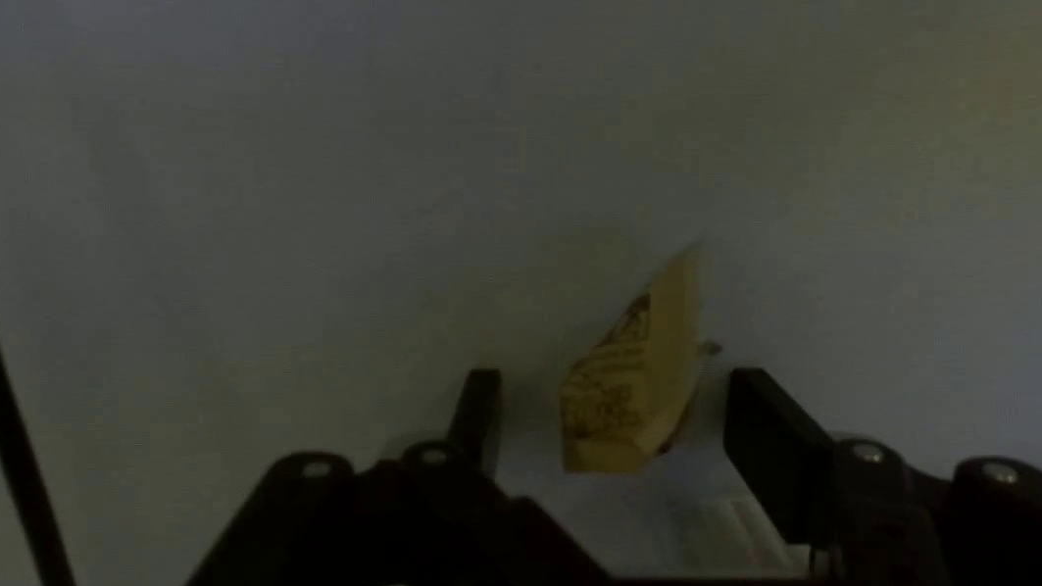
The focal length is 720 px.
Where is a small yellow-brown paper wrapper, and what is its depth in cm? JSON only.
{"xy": [629, 387], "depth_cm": 13.7}
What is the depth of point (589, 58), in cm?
13.6
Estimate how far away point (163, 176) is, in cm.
14.4
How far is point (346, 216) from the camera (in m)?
0.148
